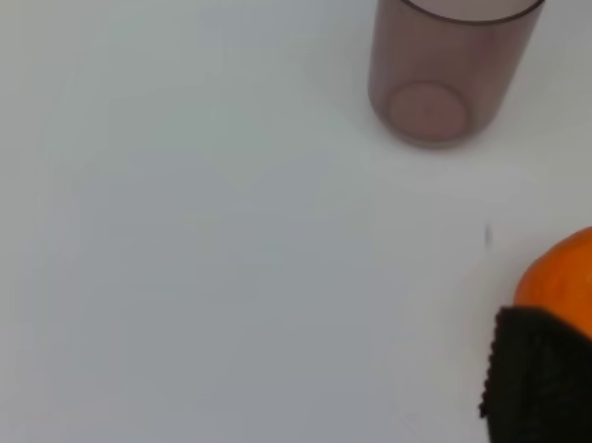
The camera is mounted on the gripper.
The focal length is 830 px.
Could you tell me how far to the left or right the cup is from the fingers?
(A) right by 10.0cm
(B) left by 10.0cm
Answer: A
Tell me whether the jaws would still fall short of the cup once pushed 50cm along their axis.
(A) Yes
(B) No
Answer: B
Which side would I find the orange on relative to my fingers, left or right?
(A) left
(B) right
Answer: B
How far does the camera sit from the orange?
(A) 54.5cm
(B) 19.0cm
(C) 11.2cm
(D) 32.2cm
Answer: D
